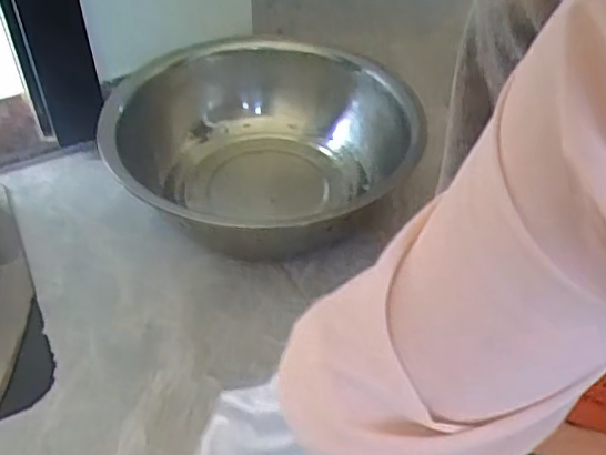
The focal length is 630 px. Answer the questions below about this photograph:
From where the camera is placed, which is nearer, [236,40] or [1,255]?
[1,255]

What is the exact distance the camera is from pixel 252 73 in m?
0.87

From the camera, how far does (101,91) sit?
0.85 metres

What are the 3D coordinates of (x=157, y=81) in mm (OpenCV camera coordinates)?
(-181, -181, 785)

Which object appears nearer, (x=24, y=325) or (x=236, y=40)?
(x=24, y=325)

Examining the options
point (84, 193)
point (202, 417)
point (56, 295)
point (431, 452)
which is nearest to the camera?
point (431, 452)

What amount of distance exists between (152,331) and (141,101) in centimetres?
27.9

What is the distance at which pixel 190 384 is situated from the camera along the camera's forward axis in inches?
25.32

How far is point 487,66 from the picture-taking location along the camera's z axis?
1.284ft

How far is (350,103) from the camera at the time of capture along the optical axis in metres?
0.89

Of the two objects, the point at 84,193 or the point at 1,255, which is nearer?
the point at 1,255

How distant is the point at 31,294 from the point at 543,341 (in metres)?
0.62

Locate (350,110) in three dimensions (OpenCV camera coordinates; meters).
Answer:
(0.065, -0.162, 0.875)

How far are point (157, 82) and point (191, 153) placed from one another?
9.9cm

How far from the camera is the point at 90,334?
0.68 m

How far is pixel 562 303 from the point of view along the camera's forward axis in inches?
8.32

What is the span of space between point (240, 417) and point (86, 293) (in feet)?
1.46

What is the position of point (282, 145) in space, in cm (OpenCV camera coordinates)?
(-3.0, -11.7, 91.3)

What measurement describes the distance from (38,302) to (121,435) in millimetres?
194

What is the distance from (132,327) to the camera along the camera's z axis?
68.9 centimetres

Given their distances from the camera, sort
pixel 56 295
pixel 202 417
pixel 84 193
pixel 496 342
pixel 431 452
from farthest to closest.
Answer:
pixel 84 193
pixel 56 295
pixel 202 417
pixel 431 452
pixel 496 342

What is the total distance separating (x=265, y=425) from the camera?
309 mm

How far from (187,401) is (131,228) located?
0.25 metres
